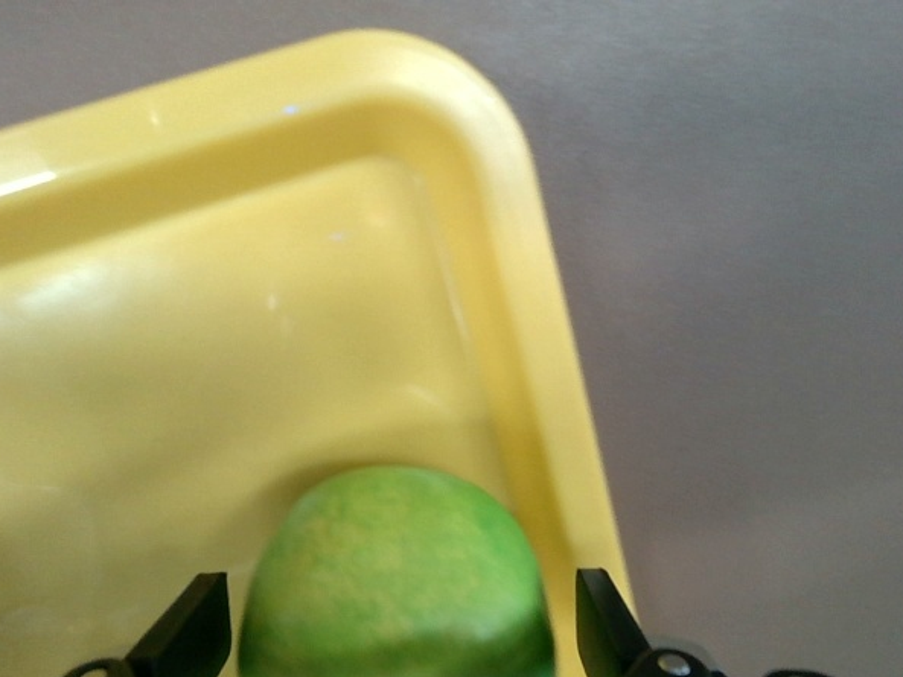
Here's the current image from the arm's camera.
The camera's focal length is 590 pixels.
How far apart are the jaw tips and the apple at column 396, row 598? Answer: 1.8 inches
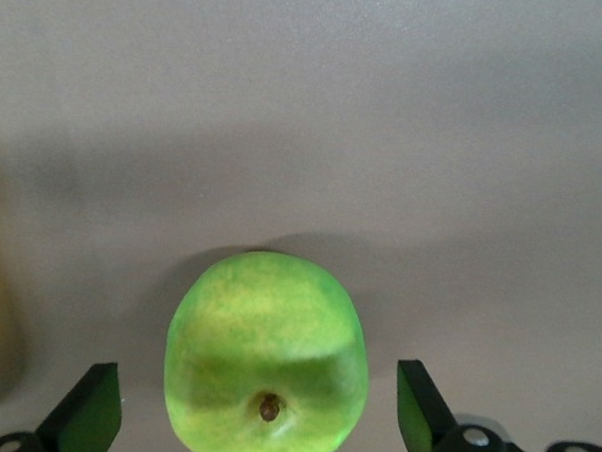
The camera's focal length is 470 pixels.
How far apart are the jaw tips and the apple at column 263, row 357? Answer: 0.6 inches
